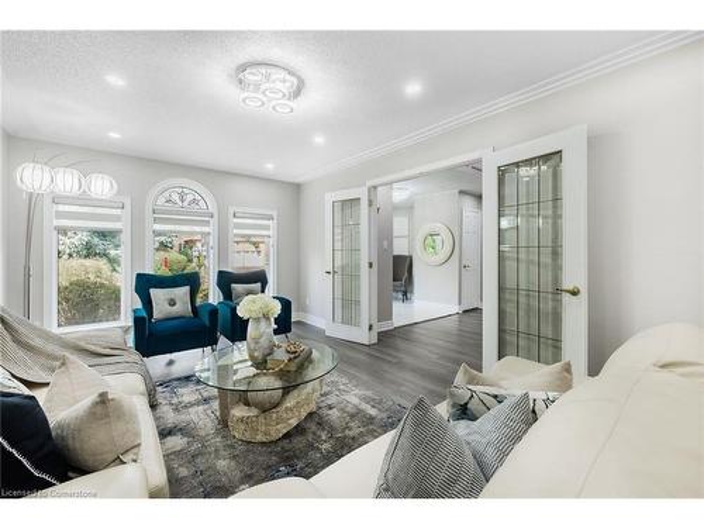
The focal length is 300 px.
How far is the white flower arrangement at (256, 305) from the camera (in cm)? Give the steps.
Opposite edges: (236, 307), (281, 307)
True size ≈ 33.2 cm
Apparent size = 281 - 236 = 45 px
Distance from the camera = focal length · true size / apparent size = 300 · 33.2 / 45 = 221.3 cm
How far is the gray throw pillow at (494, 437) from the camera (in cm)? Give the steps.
Opposite edges: (465, 443), (532, 401)
True size ≈ 21.0 cm
Apparent size = √((532 - 465)² + (443 - 401)²) = 79 px
Distance from the camera = focal length · true size / apparent size = 300 · 21.0 / 79 = 79.7 cm
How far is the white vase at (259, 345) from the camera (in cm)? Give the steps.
Opposite edges: (260, 317), (260, 368)
True size ≈ 38.5 cm
Apparent size = 368 - 317 = 51 px
Distance from the camera = focal length · true size / apparent size = 300 · 38.5 / 51 = 226.5 cm
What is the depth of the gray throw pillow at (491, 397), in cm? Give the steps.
Opposite edges: (447, 392), (559, 397)
True size ≈ 38.1 cm
Apparent size = √((559 - 447)² + (397 - 392)²) = 112 px
Distance from the camera = focal length · true size / apparent size = 300 · 38.1 / 112 = 102.1 cm
